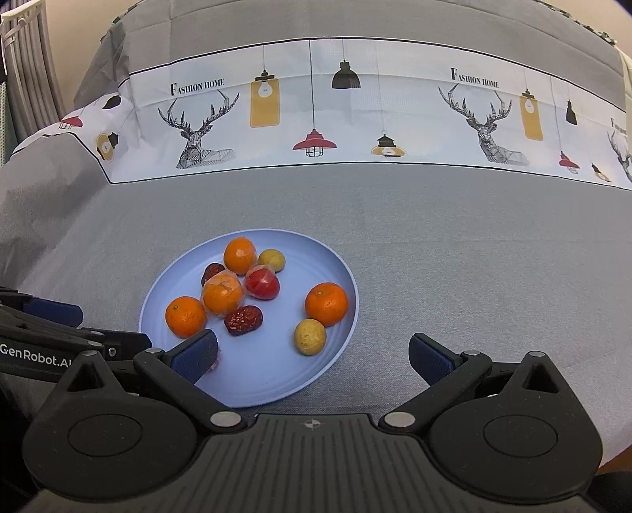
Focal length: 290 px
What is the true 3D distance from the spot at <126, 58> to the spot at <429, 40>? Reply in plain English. Best guess: 69.6 centimeters.
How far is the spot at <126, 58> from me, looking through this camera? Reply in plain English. Estimated at 46.7 centimeters.
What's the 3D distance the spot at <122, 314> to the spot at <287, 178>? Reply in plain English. It's about 31.5 centimeters.
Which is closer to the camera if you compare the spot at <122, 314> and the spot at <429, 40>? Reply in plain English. The spot at <122, 314>, it seems.
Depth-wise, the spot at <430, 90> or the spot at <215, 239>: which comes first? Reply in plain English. The spot at <215, 239>, it seems.
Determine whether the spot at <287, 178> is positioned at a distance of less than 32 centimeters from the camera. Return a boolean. False
